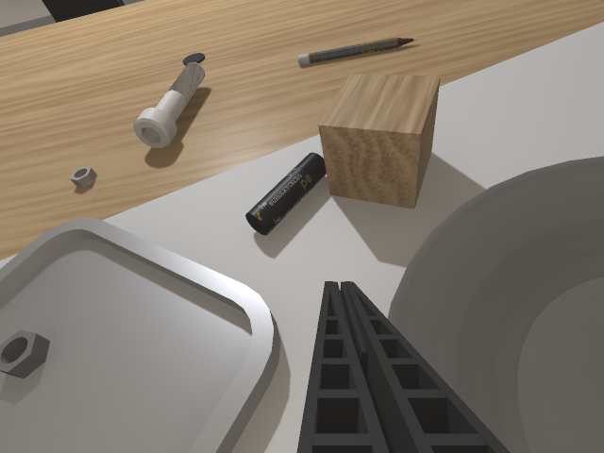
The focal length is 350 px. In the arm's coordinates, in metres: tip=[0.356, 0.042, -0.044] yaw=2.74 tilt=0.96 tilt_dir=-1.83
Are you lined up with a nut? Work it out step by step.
Nut: at (29, 358)
Spot straight below the gripper: (344, 324)
Offset right in the image ~ -0.126 m
Offset up in the image ~ -0.008 m
Image right, in the arm's axes = (cos(yaw), sin(yaw)) = (cos(2.74), sin(2.74)) = (-0.920, 0.391)
Image up, in the arm's axes = (-sin(yaw), cos(yaw)) = (-0.391, -0.920)
Move = offset right * image right + offset up * image up = -0.126 * (-0.920, 0.391) + (-0.008) * (-0.391, -0.920) = (0.119, -0.042) m
Target = tip + move = (0.356, 0.042) + (0.119, -0.042) = (0.475, 0.000) m
Length of the move = sqrt(0.119**2 + (-0.042)**2) = 0.126 m
Lined up (within 0.02 m)? 0.126 >= 0.02, so no
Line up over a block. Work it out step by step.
Block: at (379, 137)
Spot straight below the gripper: (344, 324)
Offset right in the image ~ 0.022 m
Offset up in the image ~ 0.061 m
Image right, in the arm's axes = (cos(yaw), sin(yaw)) = (cos(2.74), sin(2.74)) = (-0.920, 0.391)
Image up, in the arm's axes = (-sin(yaw), cos(yaw)) = (-0.391, -0.920)
Move = offset right * image right + offset up * image up = 0.022 * (-0.920, 0.391) + 0.061 * (-0.391, -0.920) = (-0.044, -0.048) m
Target = tip + move = (0.356, 0.042) + (-0.044, -0.048) = (0.312, -0.006) m
Length of the move = sqrt((-0.044)**2 + (-0.048)**2) = 0.065 m
Lined up before moving (within 0.02 m)? 0.065 >= 0.02, so no
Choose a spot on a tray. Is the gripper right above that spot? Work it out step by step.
Tray: at (130, 347)
Spot straight below the gripper: (344, 324)
Offset right in the image ~ -0.088 m
Offset up in the image ~ -0.004 m
Image right, in the arm's axes = (cos(yaw), sin(yaw)) = (cos(2.74), sin(2.74)) = (-0.920, 0.391)
Image up, in the arm's axes = (-sin(yaw), cos(yaw)) = (-0.391, -0.920)
Move = offset right * image right + offset up * image up = -0.088 * (-0.920, 0.391) + (-0.004) * (-0.391, -0.920) = (0.083, -0.031) m
Target = tip + move = (0.356, 0.042) + (0.083, -0.031) = (0.439, 0.011) m
Length of the move = sqrt(0.083**2 + (-0.031)**2) = 0.089 m
Lined up (within 0.02 m)? 0.089 >= 0.02, so no
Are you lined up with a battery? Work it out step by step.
Battery: at (286, 193)
Spot straight below the gripper: (344, 324)
Offset right in the image ~ -0.023 m
Offset up in the image ~ 0.063 m
Image right, in the arm's axes = (cos(yaw), sin(yaw)) = (cos(2.74), sin(2.74)) = (-0.920, 0.391)
Image up, in the arm's axes = (-sin(yaw), cos(yaw)) = (-0.391, -0.920)
Move = offset right * image right + offset up * image up = -0.023 * (-0.920, 0.391) + 0.063 * (-0.391, -0.920) = (-0.003, -0.067) m
Target = tip + move = (0.356, 0.042) + (-0.003, -0.067) = (0.353, -0.025) m
Length of the move = sqrt((-0.003)**2 + (-0.067)**2) = 0.067 m
Lined up (within 0.02 m)? 0.067 >= 0.02, so no
